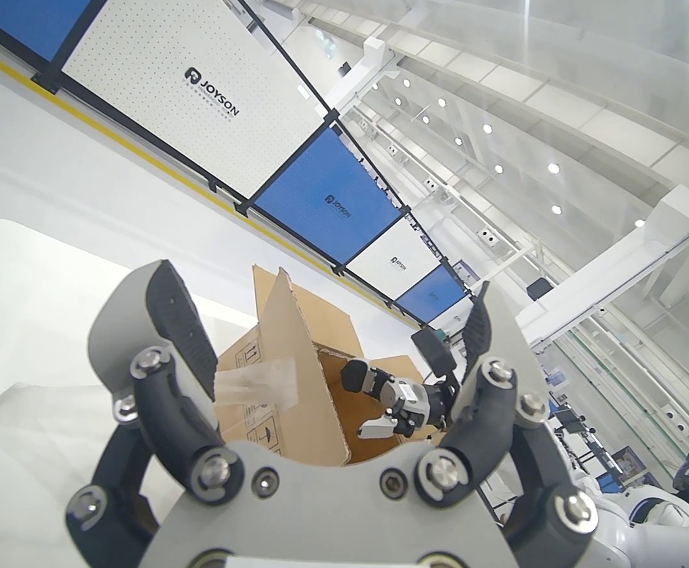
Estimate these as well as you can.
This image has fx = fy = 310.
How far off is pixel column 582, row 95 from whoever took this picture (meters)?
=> 4.7
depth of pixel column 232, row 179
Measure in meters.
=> 2.4
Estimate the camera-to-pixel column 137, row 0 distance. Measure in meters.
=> 1.4
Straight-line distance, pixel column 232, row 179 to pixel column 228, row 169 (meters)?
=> 0.1
